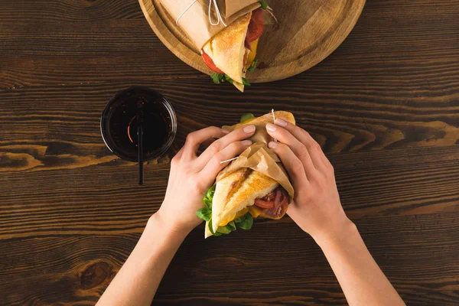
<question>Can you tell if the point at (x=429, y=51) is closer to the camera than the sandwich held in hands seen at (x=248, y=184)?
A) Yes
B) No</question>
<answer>B</answer>
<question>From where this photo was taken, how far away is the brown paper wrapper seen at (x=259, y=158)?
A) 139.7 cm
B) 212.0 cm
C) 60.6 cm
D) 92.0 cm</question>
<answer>C</answer>
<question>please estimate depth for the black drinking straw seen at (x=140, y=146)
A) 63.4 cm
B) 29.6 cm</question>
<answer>A</answer>
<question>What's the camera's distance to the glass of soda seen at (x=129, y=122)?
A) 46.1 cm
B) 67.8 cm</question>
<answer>B</answer>
